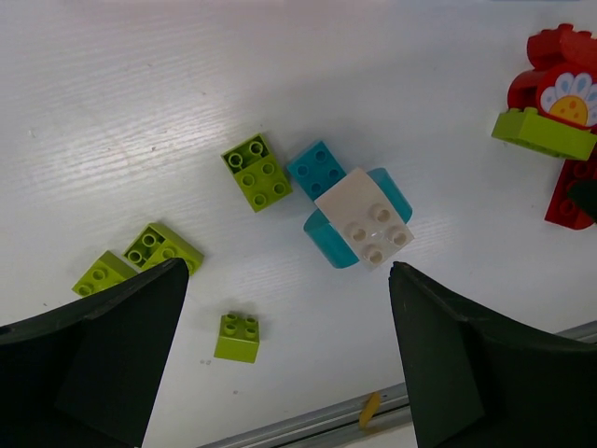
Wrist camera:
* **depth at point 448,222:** 0.306 metres
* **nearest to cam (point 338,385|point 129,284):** Point 129,284
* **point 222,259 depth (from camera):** 0.288 metres
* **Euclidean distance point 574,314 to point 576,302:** 0.012 metres
